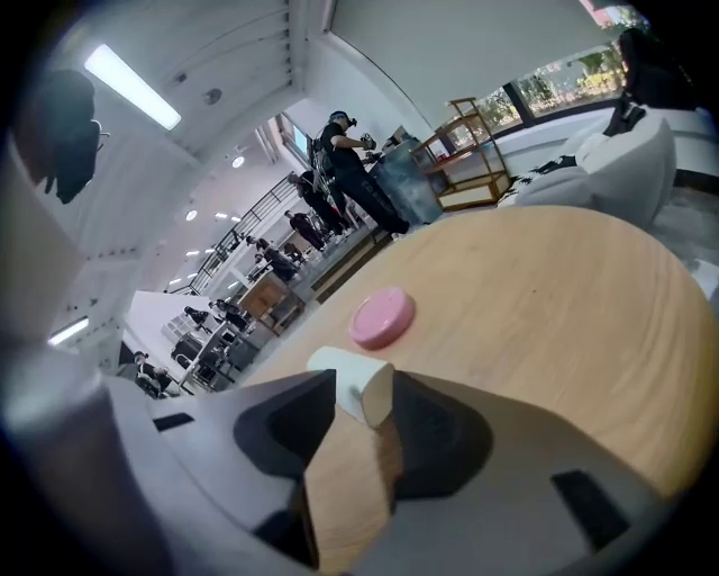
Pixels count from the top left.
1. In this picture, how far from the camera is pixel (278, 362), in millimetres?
About 324 millimetres.
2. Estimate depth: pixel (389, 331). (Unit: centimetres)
15.8 centimetres.
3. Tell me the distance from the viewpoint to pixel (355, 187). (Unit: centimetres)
It's 135.1 centimetres away.
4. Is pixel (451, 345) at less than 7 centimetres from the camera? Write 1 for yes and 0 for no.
0
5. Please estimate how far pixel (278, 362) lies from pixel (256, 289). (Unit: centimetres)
approx 208.8 centimetres
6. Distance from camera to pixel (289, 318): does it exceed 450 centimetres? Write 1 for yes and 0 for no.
0
